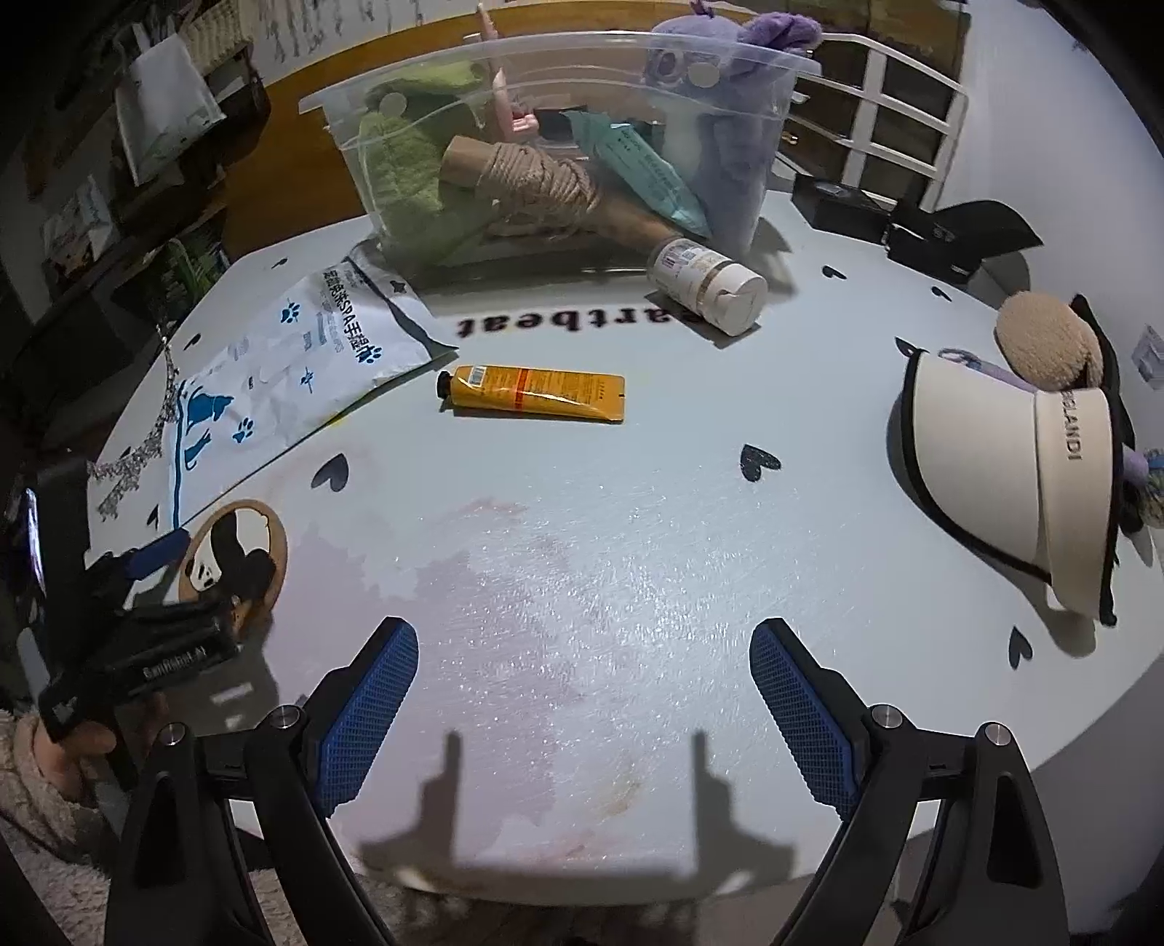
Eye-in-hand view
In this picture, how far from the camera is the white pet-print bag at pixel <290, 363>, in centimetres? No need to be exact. about 29 centimetres
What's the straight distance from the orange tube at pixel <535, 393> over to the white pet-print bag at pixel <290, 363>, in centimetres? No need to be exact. about 21 centimetres
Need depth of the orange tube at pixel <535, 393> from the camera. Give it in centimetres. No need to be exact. about 25 centimetres
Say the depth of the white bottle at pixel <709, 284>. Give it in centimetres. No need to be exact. about 27 centimetres
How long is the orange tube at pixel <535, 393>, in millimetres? about 113 millimetres
